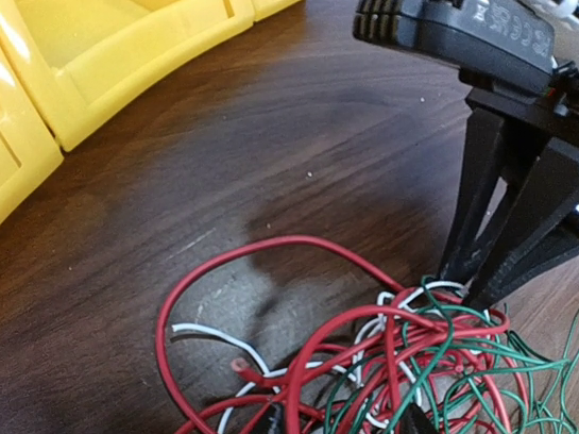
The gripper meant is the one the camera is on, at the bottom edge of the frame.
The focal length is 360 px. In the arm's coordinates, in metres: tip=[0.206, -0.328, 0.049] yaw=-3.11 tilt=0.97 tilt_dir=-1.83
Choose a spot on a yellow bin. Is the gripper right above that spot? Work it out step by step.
Yellow bin: pixel (89, 36)
Where the gripper would land: (312, 417)
Offset right in the picture ≈ -0.148 m
Offset up in the picture ≈ 0.175 m
Picture right, in the arm's axes = (cos(yaw), sin(yaw)) = (cos(-3.11), sin(-3.11)) = (-1.000, -0.032)
Picture up, in the arm's axes = (-sin(yaw), cos(yaw)) = (0.032, -1.000)
Move = offset right · picture right + offset up · picture up = -0.148 · (-1.000, -0.032) + 0.175 · (0.032, -1.000) = (0.154, -0.170) m
New position = tip + move = (0.206, -0.328) + (0.154, -0.170) = (0.360, -0.498) m
Length of the move = √(0.154² + (-0.170)²) = 0.229 m
Lined up (within 0.02 m)? 0.229 ≥ 0.02, so no
